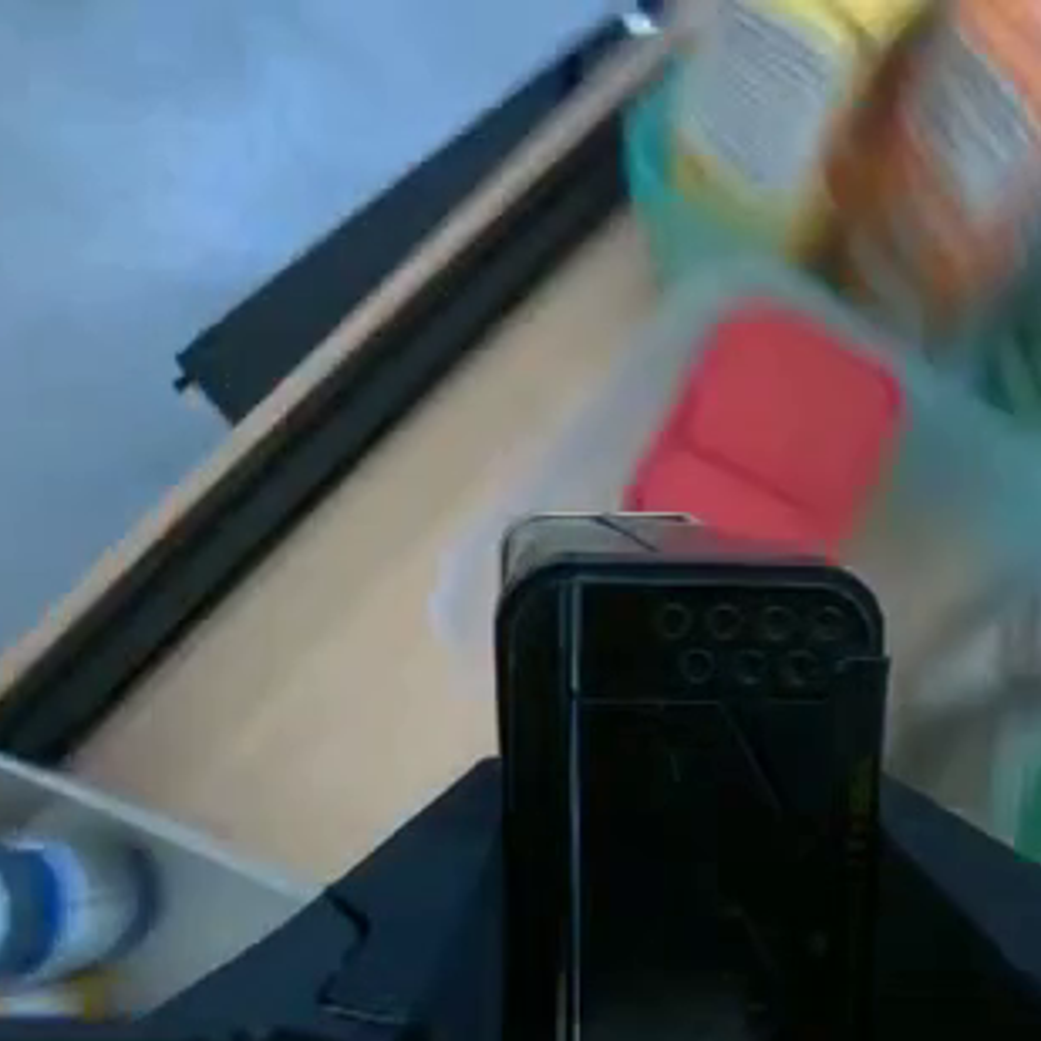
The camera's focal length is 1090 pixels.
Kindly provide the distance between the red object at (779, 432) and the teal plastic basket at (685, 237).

9.4 cm

